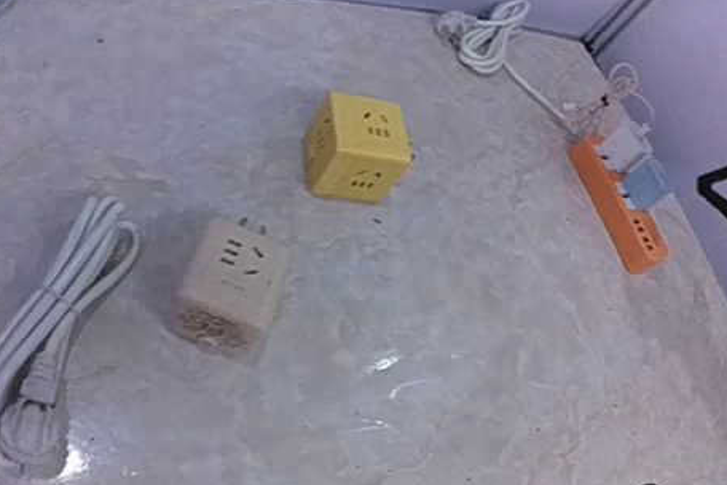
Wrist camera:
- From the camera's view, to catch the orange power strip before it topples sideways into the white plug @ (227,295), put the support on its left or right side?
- Left.
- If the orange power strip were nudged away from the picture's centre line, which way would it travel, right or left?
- Right.
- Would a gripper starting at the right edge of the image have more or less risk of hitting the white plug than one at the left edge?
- Less.
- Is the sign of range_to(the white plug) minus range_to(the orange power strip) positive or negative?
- Negative.
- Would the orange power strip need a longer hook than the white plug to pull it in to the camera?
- Yes.
